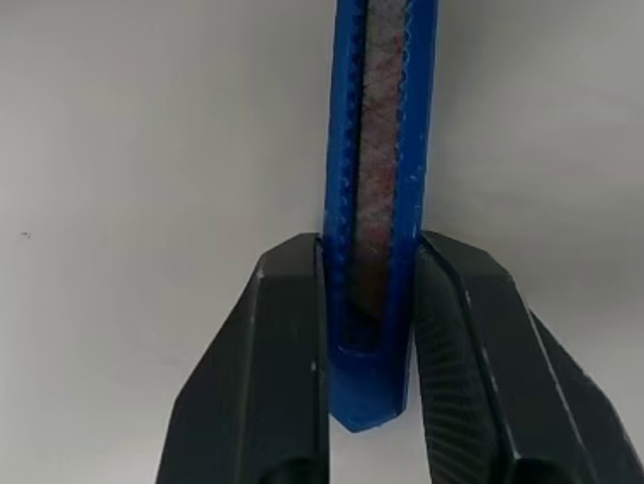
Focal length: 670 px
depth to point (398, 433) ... 3.9 inches
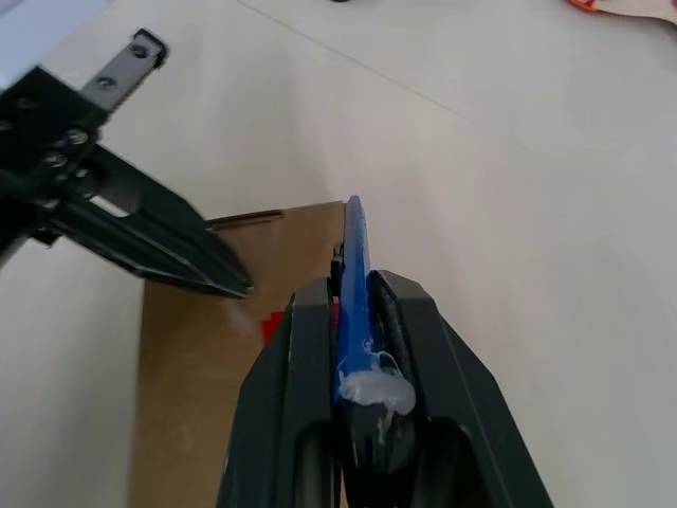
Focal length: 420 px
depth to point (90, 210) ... 5.4 inches
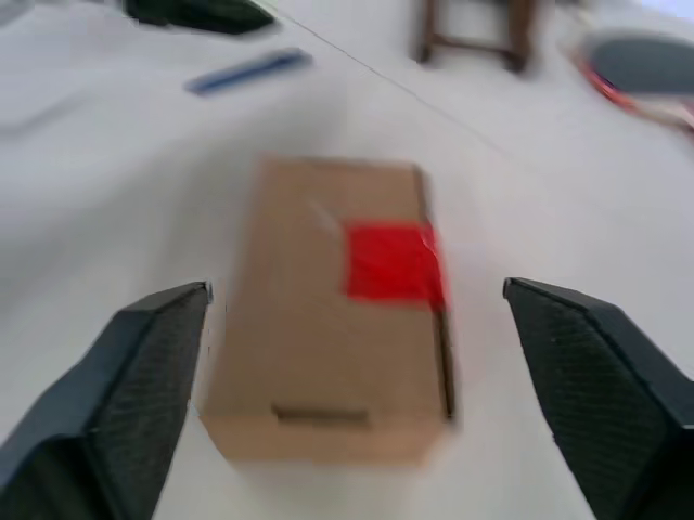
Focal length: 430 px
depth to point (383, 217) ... 8.1 inches
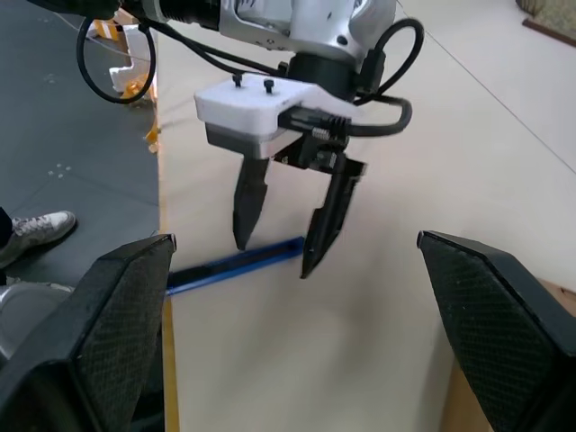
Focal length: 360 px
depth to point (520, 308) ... 2.5 inches
